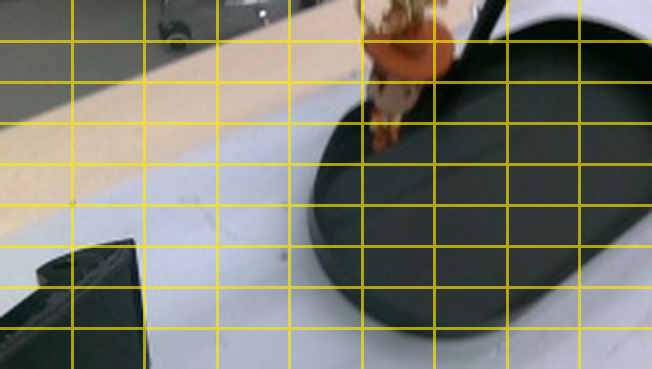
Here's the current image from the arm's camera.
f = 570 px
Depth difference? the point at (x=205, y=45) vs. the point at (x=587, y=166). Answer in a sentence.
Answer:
From the camera, the point at (x=205, y=45) is more distant than the point at (x=587, y=166) by 0.923 m.
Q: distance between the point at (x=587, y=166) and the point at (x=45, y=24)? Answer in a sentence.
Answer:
In the real scene, the point at (x=587, y=166) and the point at (x=45, y=24) are separated by 1.260 m, point to point.
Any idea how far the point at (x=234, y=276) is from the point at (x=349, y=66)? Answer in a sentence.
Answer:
The point at (x=234, y=276) and the point at (x=349, y=66) are 0.197 m apart.
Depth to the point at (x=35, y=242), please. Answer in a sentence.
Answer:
The distance between the lens and the point at (x=35, y=242) is 0.309 m.
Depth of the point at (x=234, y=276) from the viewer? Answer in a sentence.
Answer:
From where the picture was taken, the point at (x=234, y=276) is about 0.307 m away.
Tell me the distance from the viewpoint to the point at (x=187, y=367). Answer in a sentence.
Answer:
The range from the camera to the point at (x=187, y=367) is 0.277 m.
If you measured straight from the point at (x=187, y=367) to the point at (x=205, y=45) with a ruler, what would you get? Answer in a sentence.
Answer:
Measured in 3D, the distance from the point at (x=187, y=367) to the point at (x=205, y=45) is 1.108 m.
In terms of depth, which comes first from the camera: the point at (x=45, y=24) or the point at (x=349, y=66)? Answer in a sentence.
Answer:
Looking at the point at (x=45, y=24) and the point at (x=349, y=66), the camera sits closer to the point at (x=349, y=66).
